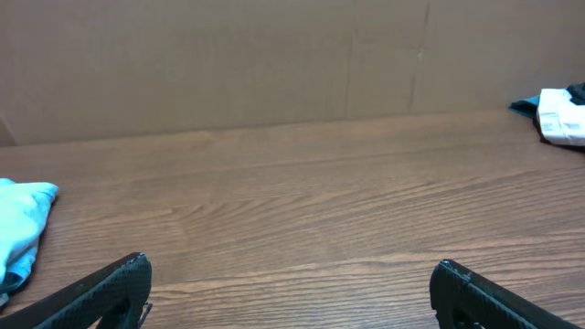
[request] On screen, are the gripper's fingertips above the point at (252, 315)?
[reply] Yes.
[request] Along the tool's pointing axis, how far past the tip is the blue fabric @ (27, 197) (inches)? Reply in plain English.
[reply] Approximately 9.1 inches.
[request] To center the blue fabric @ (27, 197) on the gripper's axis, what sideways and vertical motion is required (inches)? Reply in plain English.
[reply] Aligning the claw with the blue fabric @ (27, 197) in the gripper frame takes 12.7 inches left and 4.8 inches down.
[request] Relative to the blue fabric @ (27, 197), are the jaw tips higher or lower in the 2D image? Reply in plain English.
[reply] The jaw tips are lower in the 2D image.
